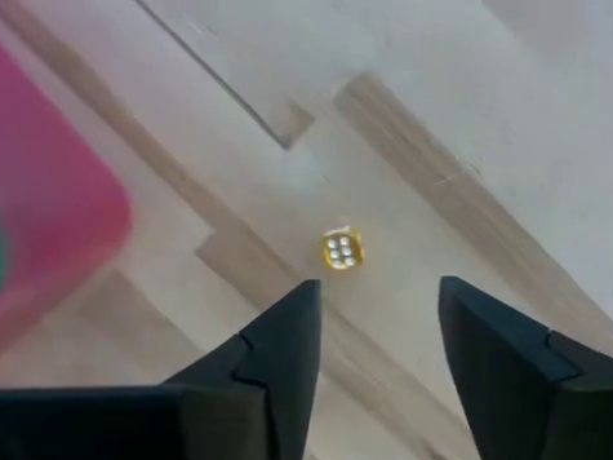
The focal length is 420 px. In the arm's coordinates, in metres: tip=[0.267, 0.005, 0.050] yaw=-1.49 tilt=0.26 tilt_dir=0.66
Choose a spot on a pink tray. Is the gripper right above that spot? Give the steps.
Pink tray: at (10, 144)
Spot straight below the gripper: (396, 257)
Offset right in the image ~ -0.160 m
Offset up in the image ~ 0.045 m
Image right, in the arm's axes = (cos(yaw), sin(yaw)) = (cos(-1.49), sin(-1.49)) = (0.081, -0.997)
Image up, in the arm's axes = (-sin(yaw), cos(yaw)) = (0.997, 0.081)
Move = offset right * image right + offset up * image up = -0.160 * (0.081, -0.997) + 0.045 * (0.997, 0.081) = (0.032, 0.163) m
Target = tip + move = (0.267, 0.005) + (0.032, 0.163) = (0.299, 0.168) m
Distance to move = sqrt(0.032**2 + 0.163**2) = 0.166 m
Lined up (within 0.02 m)? 0.166 >= 0.02, so no
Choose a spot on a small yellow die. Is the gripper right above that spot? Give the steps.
Small yellow die: at (343, 253)
Spot straight below the gripper: (396, 257)
Offset right in the image ~ -0.020 m
Offset up in the image ~ 0.002 m
Image right, in the arm's axes = (cos(yaw), sin(yaw)) = (cos(-1.49), sin(-1.49)) = (0.081, -0.997)
Image up, in the arm's axes = (-sin(yaw), cos(yaw)) = (0.997, 0.081)
Move = offset right * image right + offset up * image up = -0.020 * (0.081, -0.997) + 0.002 * (0.997, 0.081) = (0.000, 0.020) m
Target = tip + move = (0.267, 0.005) + (0.000, 0.020) = (0.267, 0.025) m
Distance to move = sqrt(0.000**2 + 0.020**2) = 0.02000 m
Lined up (within 0.02 m)? 0.02000 >= 0.02, so no
